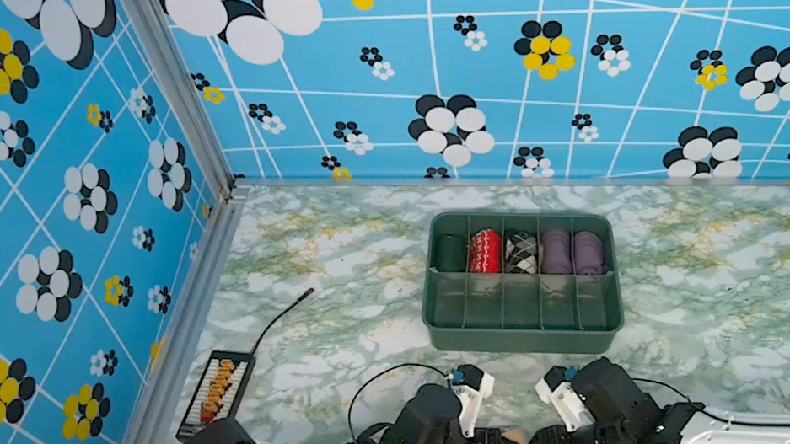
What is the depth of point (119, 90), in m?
0.931
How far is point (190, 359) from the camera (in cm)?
99.3
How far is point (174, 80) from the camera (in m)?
1.049
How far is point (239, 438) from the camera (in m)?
0.495
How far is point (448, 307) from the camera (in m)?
1.042
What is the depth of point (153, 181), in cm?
103.5
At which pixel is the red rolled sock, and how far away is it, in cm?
(486, 245), 104.8 cm
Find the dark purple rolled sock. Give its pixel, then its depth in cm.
(588, 245), 104.6 cm
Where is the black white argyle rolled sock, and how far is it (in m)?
(520, 247), 1.044 m
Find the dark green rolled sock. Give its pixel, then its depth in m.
(451, 250), 1.050 m
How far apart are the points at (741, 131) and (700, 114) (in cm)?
9.9
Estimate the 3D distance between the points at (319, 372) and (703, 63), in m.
0.821
